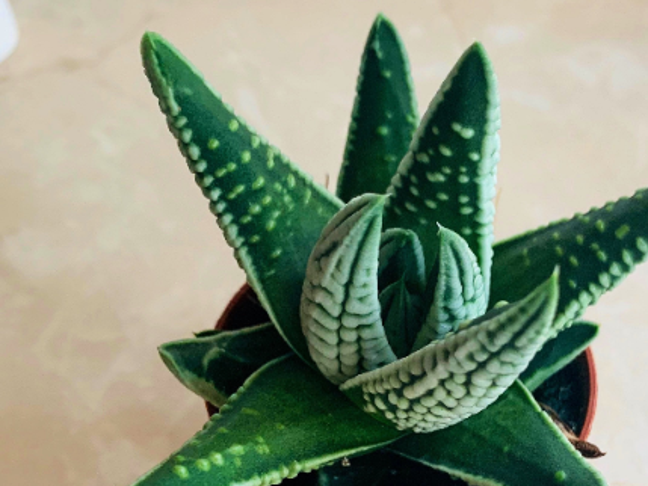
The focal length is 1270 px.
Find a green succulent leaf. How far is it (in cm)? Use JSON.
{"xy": [245, 186], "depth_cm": 18.0}
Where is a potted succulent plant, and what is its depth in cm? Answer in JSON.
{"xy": [399, 334], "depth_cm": 19.1}
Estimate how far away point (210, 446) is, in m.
0.171
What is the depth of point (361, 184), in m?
0.207
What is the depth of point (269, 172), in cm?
18.5
